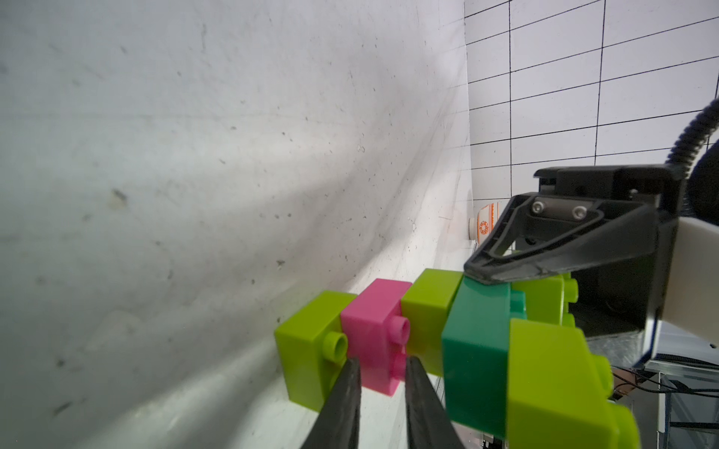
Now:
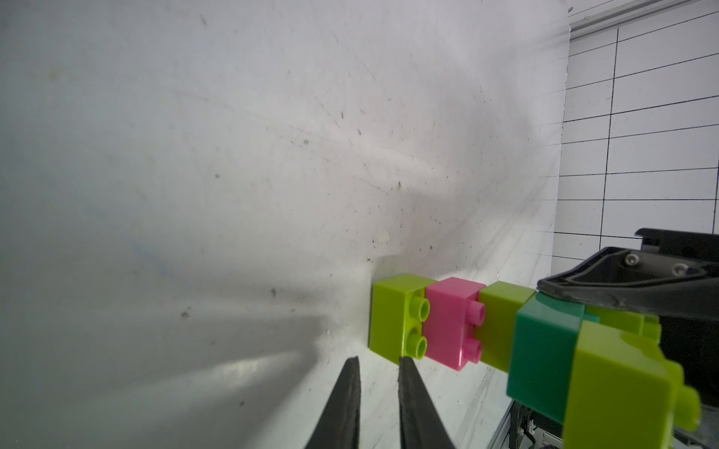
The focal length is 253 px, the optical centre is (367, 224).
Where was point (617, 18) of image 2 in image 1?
out of view
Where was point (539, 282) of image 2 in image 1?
moved
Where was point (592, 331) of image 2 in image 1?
moved
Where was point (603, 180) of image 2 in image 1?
[510, 76]
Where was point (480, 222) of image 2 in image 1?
[380, 171]
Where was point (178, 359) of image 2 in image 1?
out of view
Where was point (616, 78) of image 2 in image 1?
out of view
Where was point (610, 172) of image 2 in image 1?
[515, 65]
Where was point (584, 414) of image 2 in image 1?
on the gripper
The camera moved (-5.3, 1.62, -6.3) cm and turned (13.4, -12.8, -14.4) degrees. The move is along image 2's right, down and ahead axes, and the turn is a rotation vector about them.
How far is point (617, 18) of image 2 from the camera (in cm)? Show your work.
In image 1: out of view, so can't triangulate
Estimated depth ≈ 58.9 cm
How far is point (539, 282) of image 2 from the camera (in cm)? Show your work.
In image 1: it moved, so can't triangulate
Estimated depth ≈ 12.8 cm
